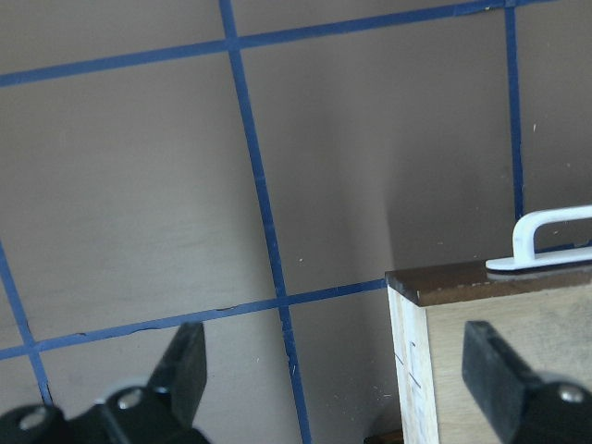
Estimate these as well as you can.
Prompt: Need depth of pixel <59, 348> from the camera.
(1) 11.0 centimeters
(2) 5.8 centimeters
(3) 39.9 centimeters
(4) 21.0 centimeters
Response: (3)

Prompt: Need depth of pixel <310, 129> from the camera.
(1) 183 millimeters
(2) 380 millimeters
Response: (2)

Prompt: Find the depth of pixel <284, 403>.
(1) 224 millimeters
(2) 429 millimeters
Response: (2)

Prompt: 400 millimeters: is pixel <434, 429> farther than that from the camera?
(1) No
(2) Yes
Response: (1)

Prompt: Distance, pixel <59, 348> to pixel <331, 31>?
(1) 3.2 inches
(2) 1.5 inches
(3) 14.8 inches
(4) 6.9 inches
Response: (3)

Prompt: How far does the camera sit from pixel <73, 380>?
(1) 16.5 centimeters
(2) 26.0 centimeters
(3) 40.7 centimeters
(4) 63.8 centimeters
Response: (3)

